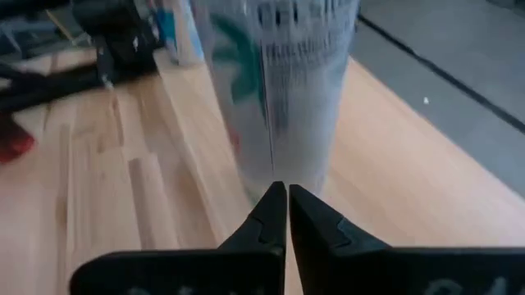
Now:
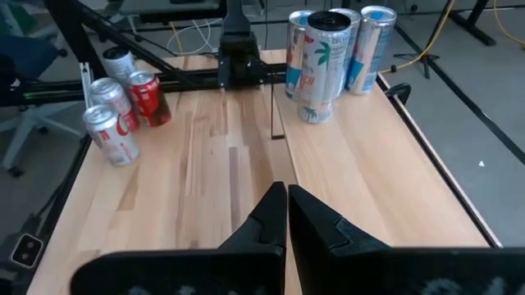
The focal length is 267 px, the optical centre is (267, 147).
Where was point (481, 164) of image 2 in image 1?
[425, 100]
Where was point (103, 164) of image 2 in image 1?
out of view
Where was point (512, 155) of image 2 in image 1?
[449, 85]
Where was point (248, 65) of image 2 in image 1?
[135, 43]
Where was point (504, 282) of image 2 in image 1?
on the gripper
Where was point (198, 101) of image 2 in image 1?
[77, 107]
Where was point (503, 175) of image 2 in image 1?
[446, 106]
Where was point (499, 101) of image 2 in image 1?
[425, 36]
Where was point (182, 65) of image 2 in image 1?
[48, 67]
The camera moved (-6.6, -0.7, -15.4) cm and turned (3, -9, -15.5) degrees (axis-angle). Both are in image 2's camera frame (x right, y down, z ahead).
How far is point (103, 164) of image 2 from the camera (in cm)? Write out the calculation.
Match in image 1: out of view, so can't triangulate
Estimated depth ~ 56.5 cm
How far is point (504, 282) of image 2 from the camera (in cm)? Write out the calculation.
Match in image 1: it moves with the camera, so can't triangulate
Estimated depth ~ 3.6 cm
